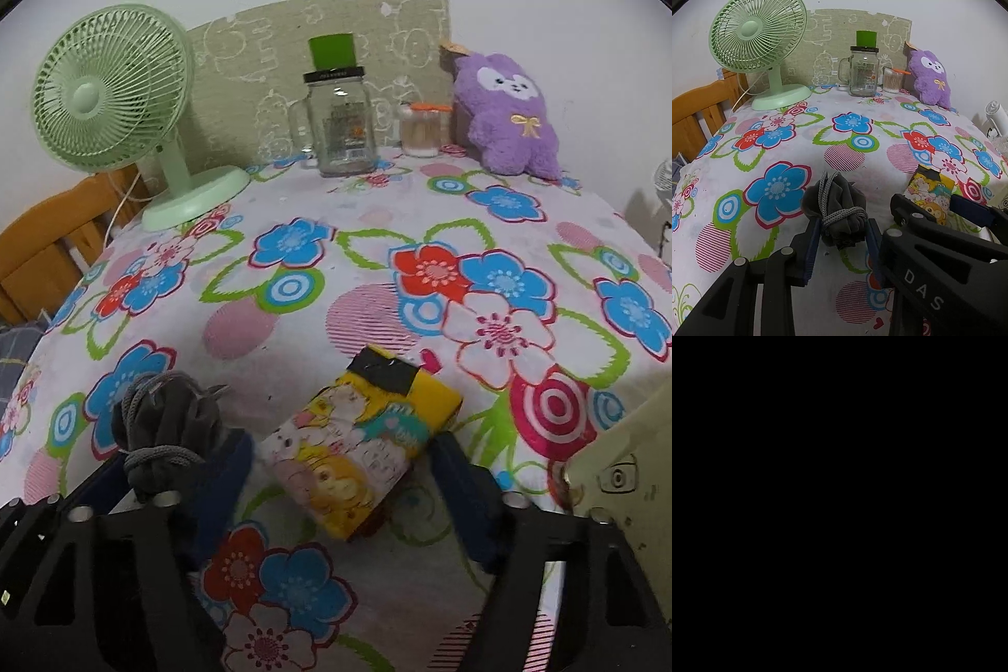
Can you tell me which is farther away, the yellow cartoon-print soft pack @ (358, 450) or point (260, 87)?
Point (260, 87)
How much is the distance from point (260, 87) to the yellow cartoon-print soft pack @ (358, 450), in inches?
20.5in
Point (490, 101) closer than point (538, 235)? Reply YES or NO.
NO
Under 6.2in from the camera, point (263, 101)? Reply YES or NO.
NO
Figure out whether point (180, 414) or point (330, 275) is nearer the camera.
Point (180, 414)
